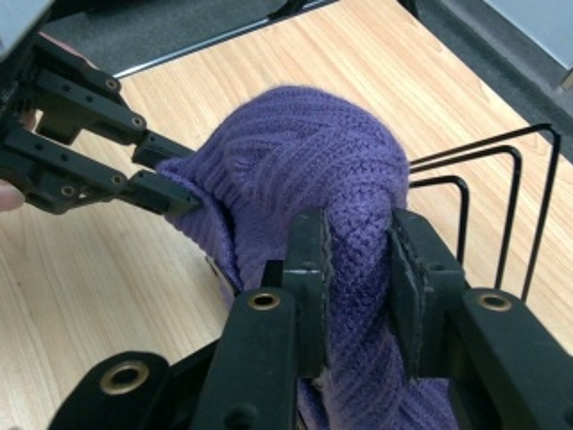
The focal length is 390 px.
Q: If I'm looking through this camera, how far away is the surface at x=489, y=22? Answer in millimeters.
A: Roughly 1313 mm
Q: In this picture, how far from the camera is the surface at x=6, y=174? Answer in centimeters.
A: Roughly 16.7 cm
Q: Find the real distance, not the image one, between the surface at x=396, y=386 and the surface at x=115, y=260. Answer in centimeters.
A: Roughly 28.2 cm
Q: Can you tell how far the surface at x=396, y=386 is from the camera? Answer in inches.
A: Roughly 3.5 in
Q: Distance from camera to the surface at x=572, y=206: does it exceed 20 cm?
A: Yep
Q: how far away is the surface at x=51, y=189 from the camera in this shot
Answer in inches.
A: Roughly 6.9 in
